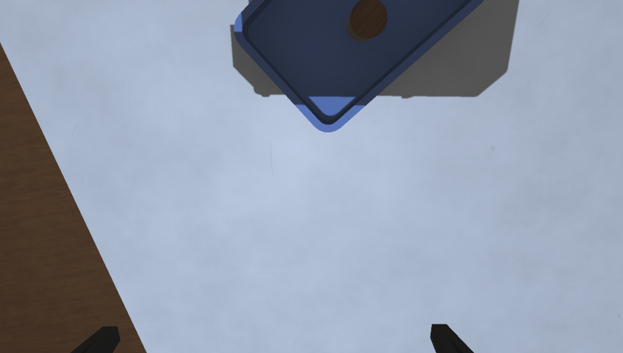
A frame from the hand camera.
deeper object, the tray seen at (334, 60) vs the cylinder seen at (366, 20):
tray
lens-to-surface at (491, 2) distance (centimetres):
24.8
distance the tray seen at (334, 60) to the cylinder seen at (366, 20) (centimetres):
5.5
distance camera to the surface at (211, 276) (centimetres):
33.2
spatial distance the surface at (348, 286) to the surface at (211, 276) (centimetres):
13.2
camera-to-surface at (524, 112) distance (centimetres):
27.1
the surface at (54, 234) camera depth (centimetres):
136.8
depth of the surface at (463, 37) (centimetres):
25.6
